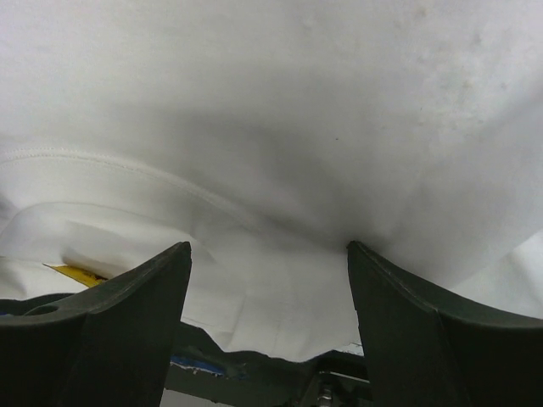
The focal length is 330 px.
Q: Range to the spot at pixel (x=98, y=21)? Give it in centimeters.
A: Roughly 11.0 centimetres
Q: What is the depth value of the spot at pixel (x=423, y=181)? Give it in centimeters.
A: Roughly 12.3 centimetres
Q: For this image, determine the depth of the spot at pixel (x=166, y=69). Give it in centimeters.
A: Roughly 11.5 centimetres
